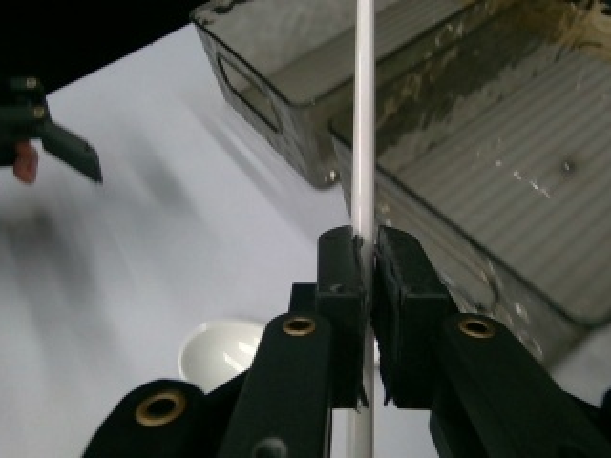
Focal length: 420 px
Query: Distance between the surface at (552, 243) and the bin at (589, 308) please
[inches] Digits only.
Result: 1.6
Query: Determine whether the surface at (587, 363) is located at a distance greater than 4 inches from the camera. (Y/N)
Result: Y
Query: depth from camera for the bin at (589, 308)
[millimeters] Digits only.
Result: 210
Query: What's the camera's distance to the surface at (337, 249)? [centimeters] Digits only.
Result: 9.0
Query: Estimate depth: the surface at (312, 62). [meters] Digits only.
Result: 0.380
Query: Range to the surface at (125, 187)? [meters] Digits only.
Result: 0.337
